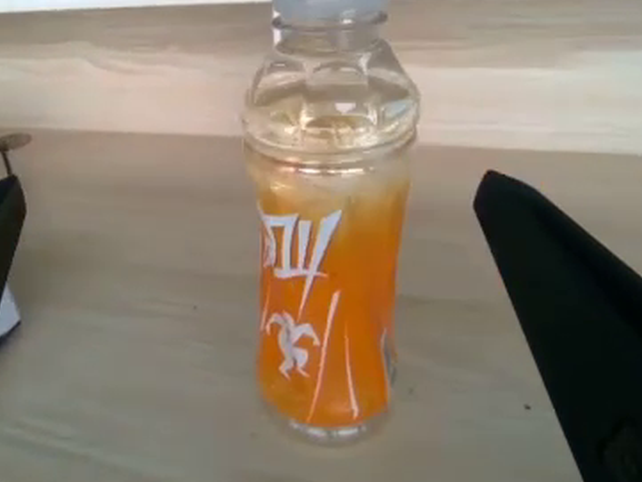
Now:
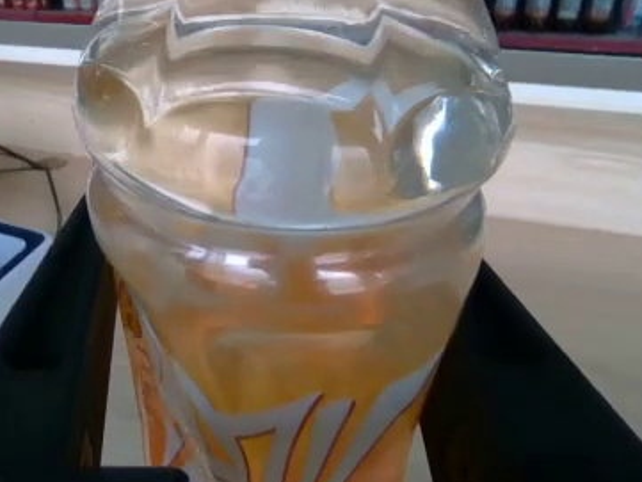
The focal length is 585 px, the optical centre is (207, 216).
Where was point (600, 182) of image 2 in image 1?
out of view
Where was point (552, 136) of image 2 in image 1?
out of view
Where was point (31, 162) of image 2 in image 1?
out of view
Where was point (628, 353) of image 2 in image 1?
out of view
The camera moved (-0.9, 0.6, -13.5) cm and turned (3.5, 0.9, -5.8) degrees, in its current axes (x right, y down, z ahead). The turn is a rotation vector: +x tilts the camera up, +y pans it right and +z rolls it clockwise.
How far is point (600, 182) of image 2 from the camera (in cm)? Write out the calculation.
In image 1: out of view, so can't triangulate
Depth by eye ~ 54.3 cm
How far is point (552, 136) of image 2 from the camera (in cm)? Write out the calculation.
In image 1: out of view, so can't triangulate
Depth by eye ~ 53.9 cm
